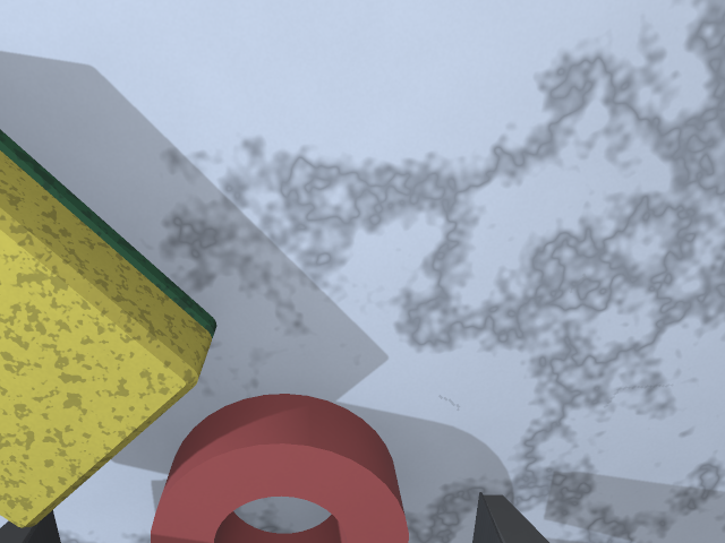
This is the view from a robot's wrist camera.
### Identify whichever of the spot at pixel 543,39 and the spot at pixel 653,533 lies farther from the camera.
I think the spot at pixel 653,533.

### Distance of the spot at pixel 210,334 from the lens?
Close to 116 millimeters.

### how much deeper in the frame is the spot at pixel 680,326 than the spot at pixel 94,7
Looks like 38 millimeters.

